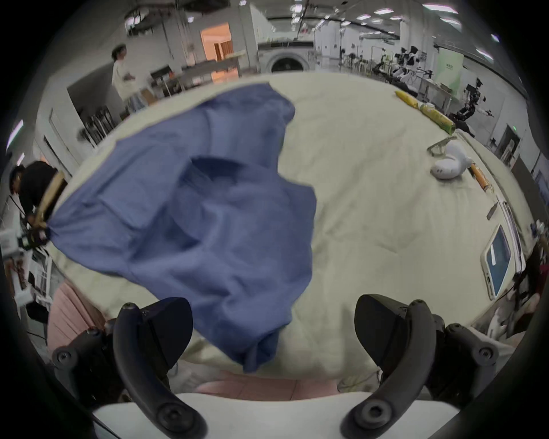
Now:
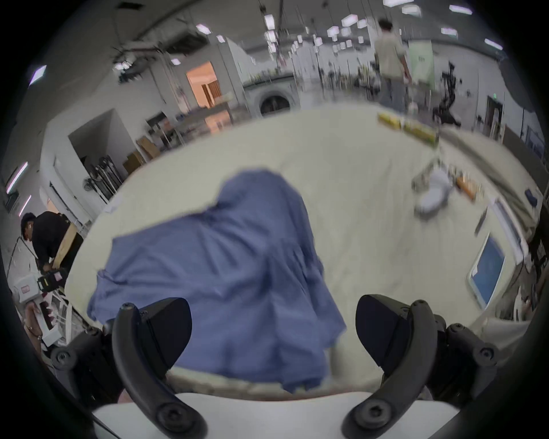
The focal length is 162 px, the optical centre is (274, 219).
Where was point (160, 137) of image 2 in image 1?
[162, 90]
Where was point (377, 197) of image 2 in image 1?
[390, 148]
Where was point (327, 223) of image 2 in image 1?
[331, 157]
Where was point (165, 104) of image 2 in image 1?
[173, 59]
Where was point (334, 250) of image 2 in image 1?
[337, 185]
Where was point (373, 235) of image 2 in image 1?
[385, 181]
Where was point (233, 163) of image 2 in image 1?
hidden
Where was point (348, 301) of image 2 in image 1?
[351, 251]
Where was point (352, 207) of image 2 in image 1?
[361, 149]
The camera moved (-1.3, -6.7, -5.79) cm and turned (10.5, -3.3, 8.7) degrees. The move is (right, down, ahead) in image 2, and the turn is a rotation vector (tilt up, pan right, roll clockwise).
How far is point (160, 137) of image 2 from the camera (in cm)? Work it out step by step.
Same point in image 1: (162, 90)
Lens distortion: too large to triangulate
Estimated depth ≈ 446.1 cm
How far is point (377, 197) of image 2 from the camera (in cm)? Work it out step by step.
Same point in image 1: (390, 148)
Lens distortion: too large to triangulate
Estimated depth ≈ 28.4 cm
